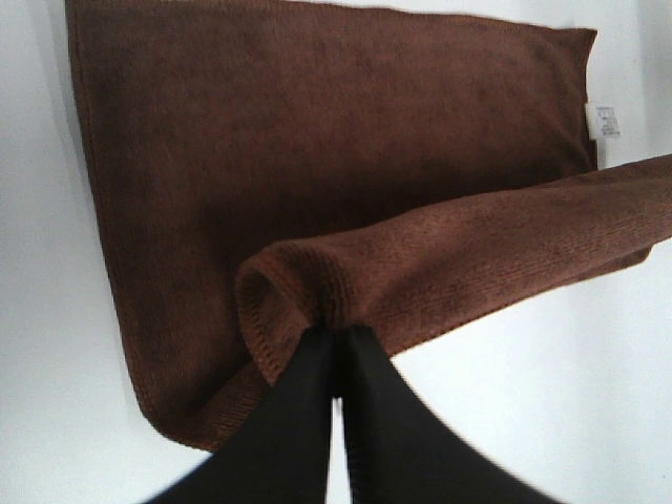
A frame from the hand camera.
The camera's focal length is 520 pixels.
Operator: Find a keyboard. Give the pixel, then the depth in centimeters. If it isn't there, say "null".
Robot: null
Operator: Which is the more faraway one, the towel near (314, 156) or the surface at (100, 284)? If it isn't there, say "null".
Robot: towel near (314, 156)
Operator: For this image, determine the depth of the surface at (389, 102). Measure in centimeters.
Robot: 25.7
